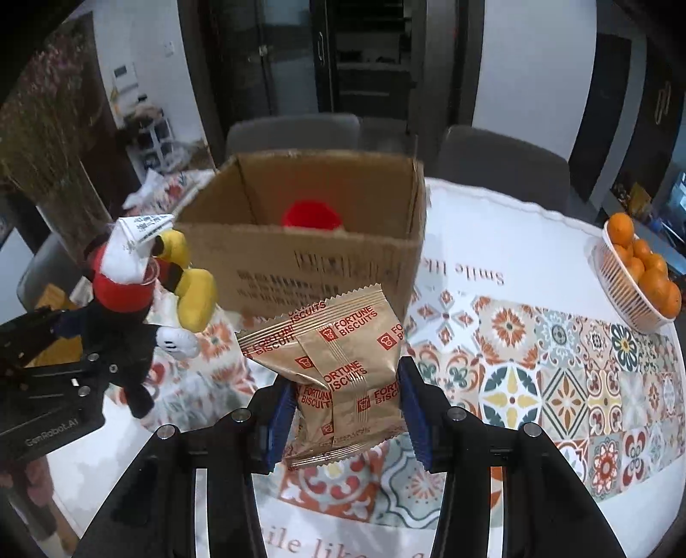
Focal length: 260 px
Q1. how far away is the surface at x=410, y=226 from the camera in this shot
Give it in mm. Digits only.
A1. 276

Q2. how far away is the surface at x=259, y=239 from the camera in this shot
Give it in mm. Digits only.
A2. 197

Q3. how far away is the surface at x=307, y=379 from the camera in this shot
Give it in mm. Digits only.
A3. 92

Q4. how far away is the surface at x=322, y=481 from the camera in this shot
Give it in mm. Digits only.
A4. 210

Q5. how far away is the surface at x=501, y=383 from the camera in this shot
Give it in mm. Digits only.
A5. 257

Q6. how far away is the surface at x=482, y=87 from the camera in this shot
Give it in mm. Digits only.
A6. 806

